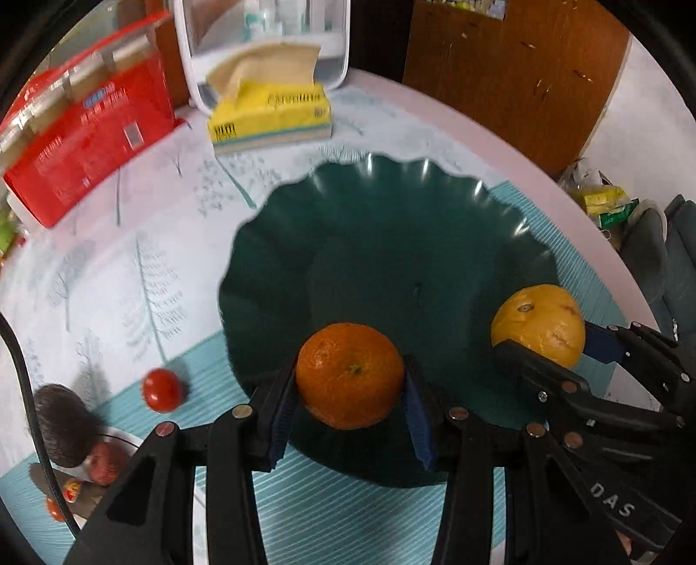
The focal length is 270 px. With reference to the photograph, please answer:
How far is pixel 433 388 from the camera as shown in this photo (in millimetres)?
88

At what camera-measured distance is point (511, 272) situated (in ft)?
0.59

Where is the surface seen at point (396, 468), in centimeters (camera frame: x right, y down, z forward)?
(2.3, 8.1, 10.4)

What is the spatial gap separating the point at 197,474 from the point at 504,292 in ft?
0.78

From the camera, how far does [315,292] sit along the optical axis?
0.552 feet

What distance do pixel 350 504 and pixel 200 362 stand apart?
0.406 ft

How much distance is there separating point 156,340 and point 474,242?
0.25 meters

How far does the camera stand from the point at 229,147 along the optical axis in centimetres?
24.2

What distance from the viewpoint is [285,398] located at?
3.38 inches

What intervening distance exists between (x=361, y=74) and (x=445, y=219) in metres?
0.45

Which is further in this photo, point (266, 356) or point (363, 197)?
point (363, 197)

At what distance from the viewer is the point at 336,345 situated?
9.8cm

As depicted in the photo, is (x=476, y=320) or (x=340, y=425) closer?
(x=340, y=425)

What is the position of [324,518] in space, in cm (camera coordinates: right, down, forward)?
(-1.2, 12.4, 10.9)

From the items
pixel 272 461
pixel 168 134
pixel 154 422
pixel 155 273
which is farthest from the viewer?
pixel 168 134

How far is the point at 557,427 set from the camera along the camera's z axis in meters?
0.07

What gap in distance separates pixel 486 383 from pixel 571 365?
58mm

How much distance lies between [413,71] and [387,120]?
180.0 centimetres

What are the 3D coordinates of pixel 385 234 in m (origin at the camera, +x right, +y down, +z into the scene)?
(0.028, -0.044, 0.192)

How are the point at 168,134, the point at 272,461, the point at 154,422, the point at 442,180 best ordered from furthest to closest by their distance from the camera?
the point at 168,134 → the point at 442,180 → the point at 154,422 → the point at 272,461

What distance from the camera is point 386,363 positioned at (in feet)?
0.32

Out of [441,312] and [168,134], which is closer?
[441,312]

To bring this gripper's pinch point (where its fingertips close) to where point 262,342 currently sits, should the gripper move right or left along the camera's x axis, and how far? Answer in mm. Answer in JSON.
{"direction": "left", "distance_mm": 45}

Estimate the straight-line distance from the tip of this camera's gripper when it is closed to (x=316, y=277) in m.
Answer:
0.07

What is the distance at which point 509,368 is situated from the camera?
10.3 cm

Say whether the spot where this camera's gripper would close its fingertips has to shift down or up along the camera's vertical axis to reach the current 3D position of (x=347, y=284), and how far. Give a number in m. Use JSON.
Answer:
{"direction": "up", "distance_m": 0.041}

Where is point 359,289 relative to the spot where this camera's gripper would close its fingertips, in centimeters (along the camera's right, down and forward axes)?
(0.8, -3.8, 3.9)
